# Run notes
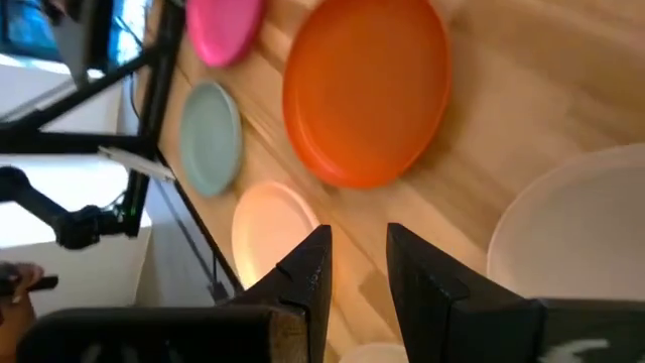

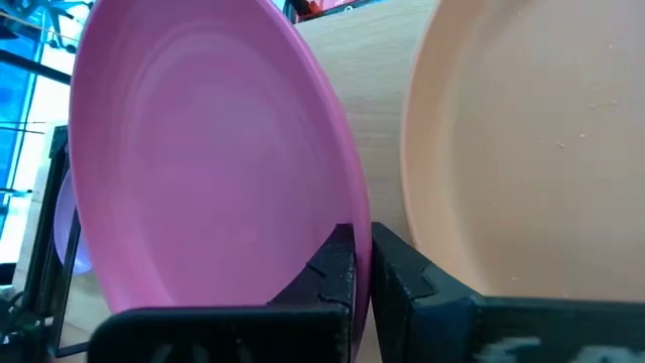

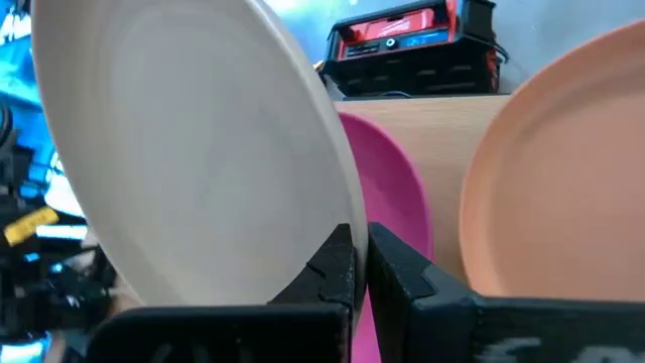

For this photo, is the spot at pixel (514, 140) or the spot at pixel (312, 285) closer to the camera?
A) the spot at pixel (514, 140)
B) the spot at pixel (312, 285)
B
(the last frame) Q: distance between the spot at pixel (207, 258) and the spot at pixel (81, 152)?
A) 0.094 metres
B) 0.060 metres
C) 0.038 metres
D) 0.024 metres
A
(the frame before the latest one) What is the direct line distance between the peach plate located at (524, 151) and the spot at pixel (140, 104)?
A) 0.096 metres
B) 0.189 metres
B
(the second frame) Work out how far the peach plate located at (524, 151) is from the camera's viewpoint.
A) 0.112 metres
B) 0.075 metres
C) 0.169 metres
A
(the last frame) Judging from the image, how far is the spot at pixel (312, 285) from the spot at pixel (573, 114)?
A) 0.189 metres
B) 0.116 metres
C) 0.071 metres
A
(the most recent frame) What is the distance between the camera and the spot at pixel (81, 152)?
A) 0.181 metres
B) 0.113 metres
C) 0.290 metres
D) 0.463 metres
A
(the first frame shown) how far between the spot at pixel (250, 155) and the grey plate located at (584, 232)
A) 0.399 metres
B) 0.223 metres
A
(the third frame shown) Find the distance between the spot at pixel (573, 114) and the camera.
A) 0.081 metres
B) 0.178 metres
B
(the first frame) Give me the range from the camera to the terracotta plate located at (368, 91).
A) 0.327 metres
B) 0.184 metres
A
